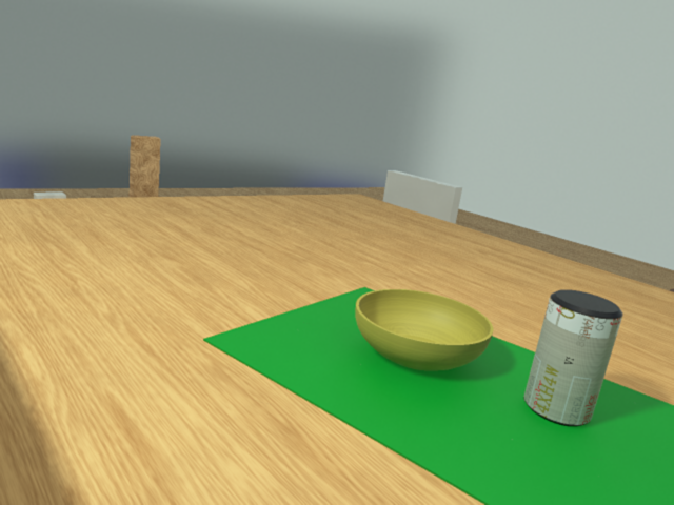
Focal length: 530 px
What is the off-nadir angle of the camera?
74 deg
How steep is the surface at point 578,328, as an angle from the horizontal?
90 deg
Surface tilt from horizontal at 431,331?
36 deg
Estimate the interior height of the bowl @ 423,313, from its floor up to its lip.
0.049m
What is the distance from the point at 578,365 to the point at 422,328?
0.219m
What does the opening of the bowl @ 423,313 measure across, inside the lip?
0.154m
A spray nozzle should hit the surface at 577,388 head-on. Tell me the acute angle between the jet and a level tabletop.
0 deg
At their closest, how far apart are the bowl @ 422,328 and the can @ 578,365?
0.050m
